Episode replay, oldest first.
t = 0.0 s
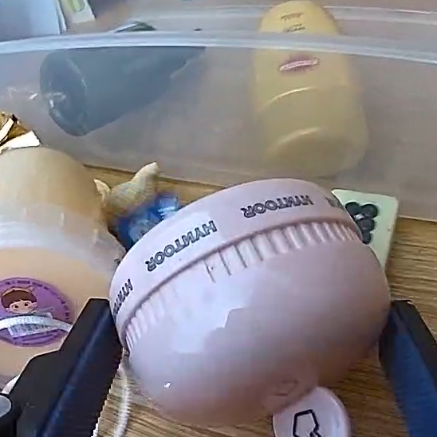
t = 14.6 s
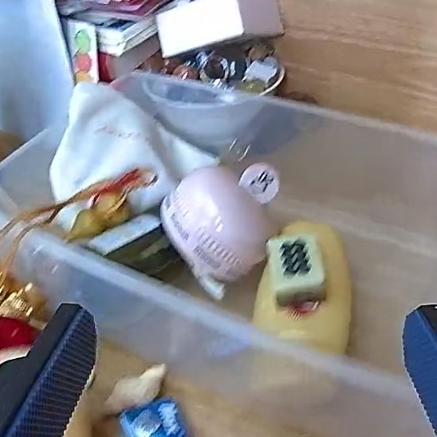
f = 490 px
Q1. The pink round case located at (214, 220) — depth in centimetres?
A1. roughly 24.1 cm

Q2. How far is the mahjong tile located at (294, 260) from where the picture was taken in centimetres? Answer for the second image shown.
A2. roughly 23.3 cm

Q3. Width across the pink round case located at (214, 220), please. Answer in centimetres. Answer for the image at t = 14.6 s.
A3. roughly 5.9 cm

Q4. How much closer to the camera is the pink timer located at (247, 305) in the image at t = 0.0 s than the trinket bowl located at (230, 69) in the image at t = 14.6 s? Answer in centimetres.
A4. 27.6 cm

